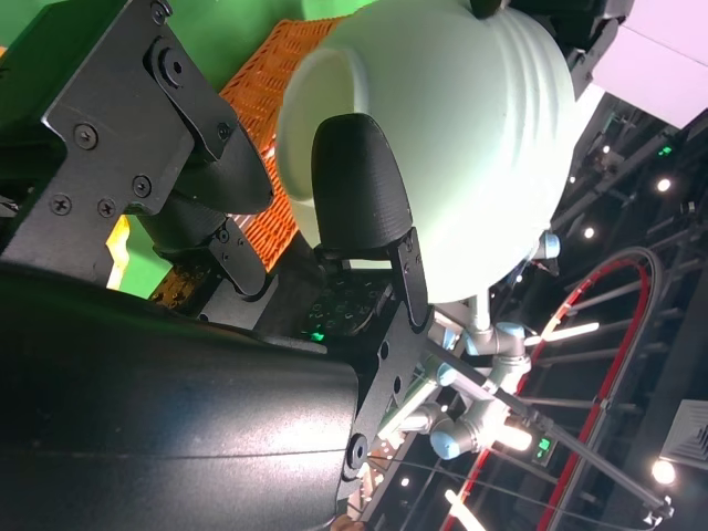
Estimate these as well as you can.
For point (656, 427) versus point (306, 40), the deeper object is point (656, 427).
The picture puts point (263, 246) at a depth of 512 millimetres.
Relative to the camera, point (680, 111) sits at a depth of 2499 millimetres.
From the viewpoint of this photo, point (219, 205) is 105 millimetres away.
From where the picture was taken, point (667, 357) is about 3543 millimetres away.
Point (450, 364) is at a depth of 1010 millimetres.
